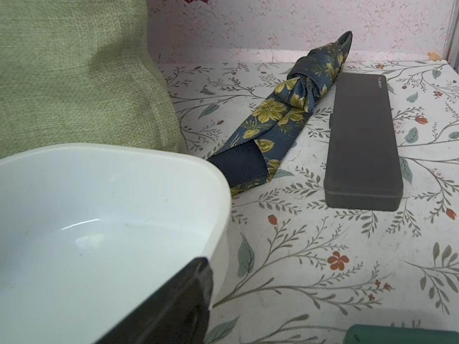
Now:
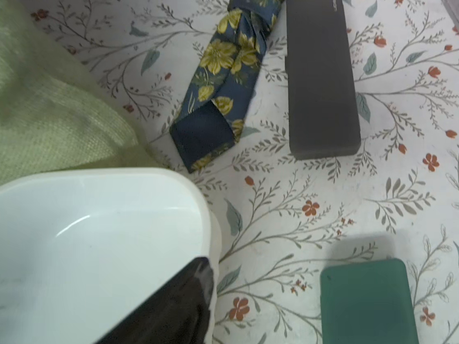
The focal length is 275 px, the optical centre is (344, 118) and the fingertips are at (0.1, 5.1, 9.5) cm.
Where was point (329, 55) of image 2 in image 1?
[373, 117]
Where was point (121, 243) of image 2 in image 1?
[115, 255]
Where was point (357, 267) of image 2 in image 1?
[397, 334]
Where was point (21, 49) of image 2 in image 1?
[134, 27]
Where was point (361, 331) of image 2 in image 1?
out of view
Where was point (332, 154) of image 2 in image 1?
[370, 202]
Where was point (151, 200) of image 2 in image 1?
[170, 207]
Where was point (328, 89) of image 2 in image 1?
[371, 142]
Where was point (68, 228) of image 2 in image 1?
[71, 227]
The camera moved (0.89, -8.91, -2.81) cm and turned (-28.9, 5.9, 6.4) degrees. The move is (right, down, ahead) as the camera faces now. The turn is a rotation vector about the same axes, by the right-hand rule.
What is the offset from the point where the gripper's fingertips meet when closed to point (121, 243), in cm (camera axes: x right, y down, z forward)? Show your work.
In image 1: (115, 255)
Lens distortion: small
Without the rotation = (115, 255) rotated by (28.9, -5.9, -6.4) degrees = (107, 136)
Disparity in y = 136 - 243 = -107 px
Pixels from centre = 136 - 118 = 18 px
Depth = (focal length * move down - pixels from centre * move ahead) / disparity = (275 * (-8.91) - 18 * (-2.81)) / (-107) = (-2450.25 - (-50.58)) / (-107) = -2399.67 / (-107) = 22.4 cm
Right of the camera ~ -18.2 cm
Down from the camera ~ 9.5 cm
Offset = (right, down, depth) - fingertips = (-18.2, 9.5, 22.4) - (0.1, 5.1, 9.5) = (-18.3, 4.4, 12.9) cm
Is that point where the fingertips would close? no
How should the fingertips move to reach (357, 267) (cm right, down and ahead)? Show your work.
In image 1: (397, 334)
Lens distortion: small
Without the rotation = (397, 334) rotated by (28.9, -5.9, -6.4) degrees = (372, 157)
Disparity in y = 157 - 267 = -110 px
Pixels from centre = 157 - 118 = 39 px
Depth = (focal length * move down - pixels from centre * move ahead) / disparity = (275 * (-8.91) - 39 * (-2.81)) / (-110) = (-2450.25 - (-109.59)) / (-110) = -2340.66 / (-110) = 21.3 cm
Right of the camera ~ 1.0 cm
Down from the camera ~ 10.8 cm
Offset = (right, down, depth) - fingertips = (1.0, 10.8, 21.3) - (0.1, 5.1, 9.5) = (0.9, 5.7, 11.8) cm
Is that point where the fingertips would close? no
